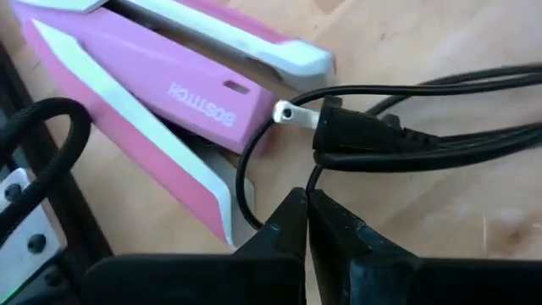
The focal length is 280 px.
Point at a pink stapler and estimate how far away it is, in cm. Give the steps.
Position in the image: (121, 69)
Opposite edges: (112, 139), (191, 51)
Size in pixels = √((191 − 112)² + (139 − 51)²) = 118 px
True size ≈ 4.8 cm
Distance = focal length × true size / size in pixels = 280 × 4.8 / 118 = 11.4 cm
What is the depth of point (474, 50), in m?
0.11
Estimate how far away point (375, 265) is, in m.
0.04
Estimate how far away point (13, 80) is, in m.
0.18
